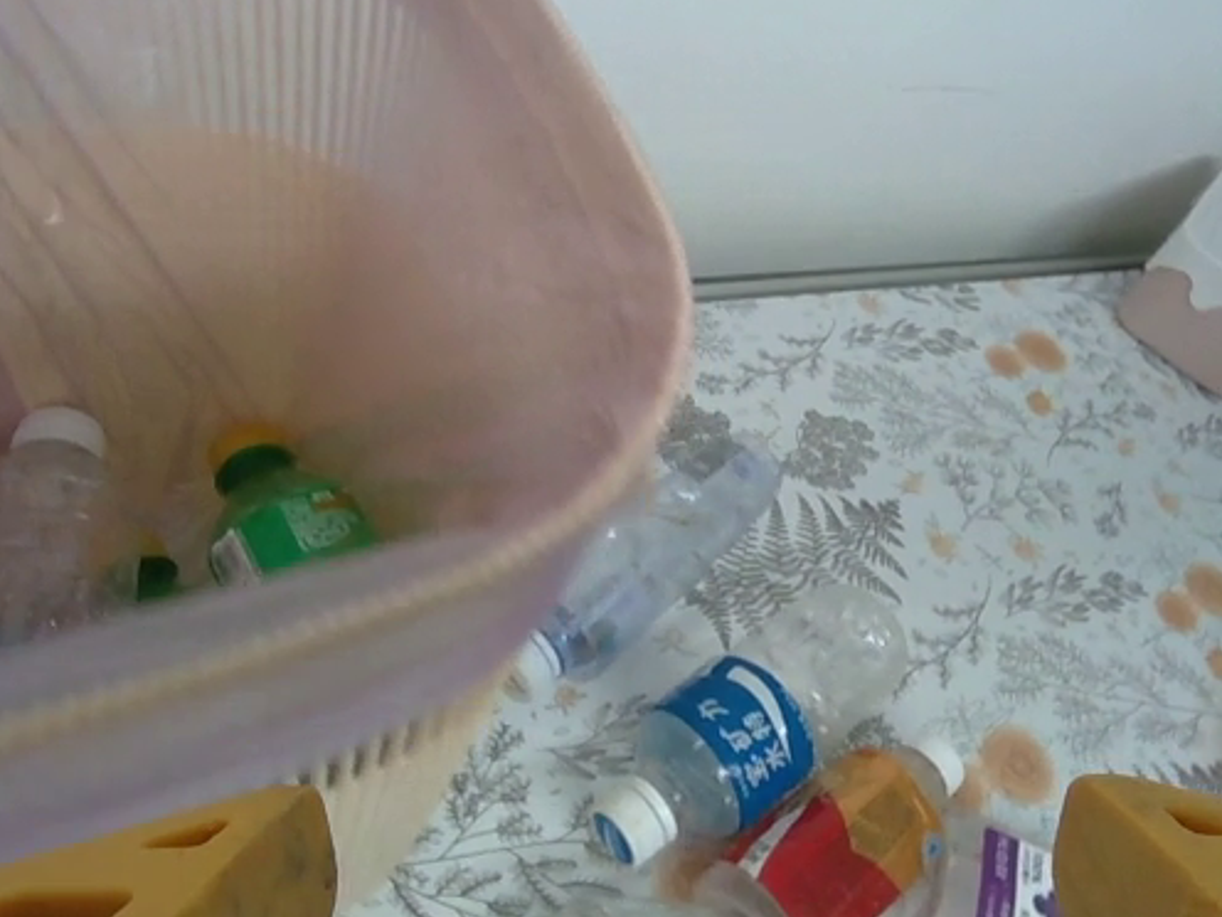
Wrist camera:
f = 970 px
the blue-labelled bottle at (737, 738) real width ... 2.4 inches
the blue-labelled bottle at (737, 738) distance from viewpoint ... 15.4 inches
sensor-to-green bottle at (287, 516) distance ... 14.1 inches
